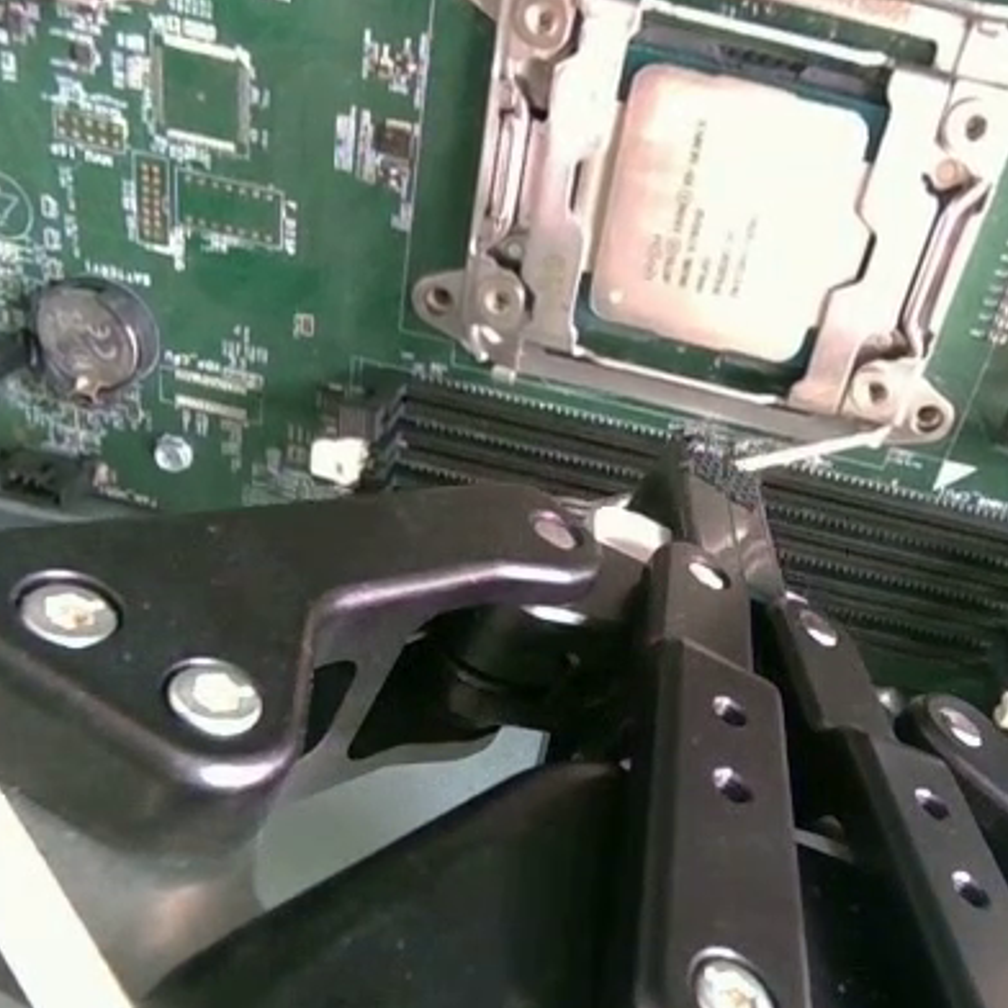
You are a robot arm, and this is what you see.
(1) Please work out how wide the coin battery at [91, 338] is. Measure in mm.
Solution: roughly 24 millimetres
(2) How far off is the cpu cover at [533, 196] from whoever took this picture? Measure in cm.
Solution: roughly 17.1 centimetres
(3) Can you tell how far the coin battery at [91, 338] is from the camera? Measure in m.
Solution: roughly 0.196 metres
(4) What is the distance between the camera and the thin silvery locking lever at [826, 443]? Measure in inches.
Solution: roughly 7.6 inches
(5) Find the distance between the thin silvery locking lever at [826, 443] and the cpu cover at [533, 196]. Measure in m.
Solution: roughly 0.070 metres
